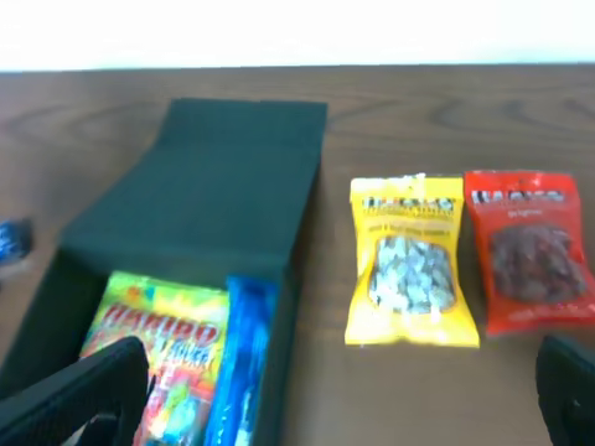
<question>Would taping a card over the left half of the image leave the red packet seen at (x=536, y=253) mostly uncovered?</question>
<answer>yes</answer>
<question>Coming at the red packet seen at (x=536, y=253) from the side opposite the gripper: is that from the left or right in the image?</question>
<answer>right</answer>
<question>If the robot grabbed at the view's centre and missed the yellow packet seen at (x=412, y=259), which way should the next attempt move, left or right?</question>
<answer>right</answer>
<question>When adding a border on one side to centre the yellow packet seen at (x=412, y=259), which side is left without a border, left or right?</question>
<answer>left</answer>
